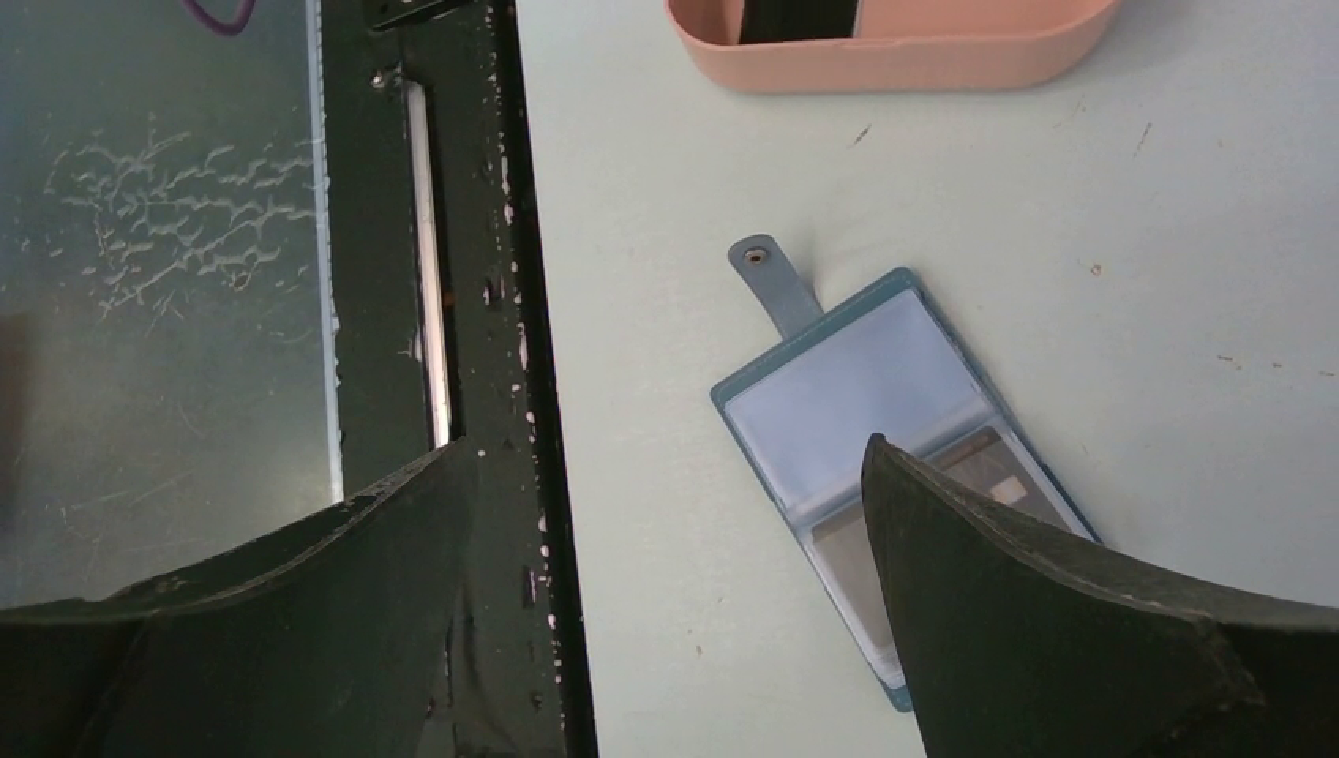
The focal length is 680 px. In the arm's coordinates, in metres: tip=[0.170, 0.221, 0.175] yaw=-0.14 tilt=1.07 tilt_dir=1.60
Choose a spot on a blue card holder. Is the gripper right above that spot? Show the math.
Blue card holder: at (867, 371)
Where the gripper would land: (775, 471)
Gap right in the picture ≈ 0.041 m
Gap up in the picture ≈ 0.041 m
Picture right, in the arm's axes = (cos(yaw), sin(yaw)) = (cos(-0.14), sin(-0.14)) = (0.990, -0.140)
Picture up, in the arm's axes = (-sin(yaw), cos(yaw)) = (0.140, 0.990)
Move = gap right · picture right + gap up · picture up = 0.041 · (0.990, -0.140) + 0.041 · (0.140, 0.990) = (0.046, 0.035) m
New position = tip + move = (0.170, 0.221) + (0.046, 0.035) = (0.216, 0.256) m
Distance to move = √(0.046² + 0.035²) = 0.058 m
Lined up (within 0.02 m)? 0.058 ≥ 0.02, so no
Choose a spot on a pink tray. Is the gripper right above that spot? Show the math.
Pink tray: at (927, 43)
Where the gripper would land: (775, 471)
Gap right in the picture ≈ 0.071 m
Gap up in the picture ≈ 0.167 m
Picture right, in the arm's axes = (cos(yaw), sin(yaw)) = (cos(-0.14), sin(-0.14)) = (0.990, -0.140)
Picture up, in the arm's axes = (-sin(yaw), cos(yaw)) = (0.140, 0.990)
Move = gap right · picture right + gap up · picture up = 0.071 · (0.990, -0.140) + 0.167 · (0.140, 0.990) = (0.094, 0.155) m
New position = tip + move = (0.170, 0.221) + (0.094, 0.155) = (0.264, 0.376) m
Distance to move = √(0.094² + 0.155²) = 0.181 m
Lined up (within 0.02 m)? 0.181 ≥ 0.02, so no
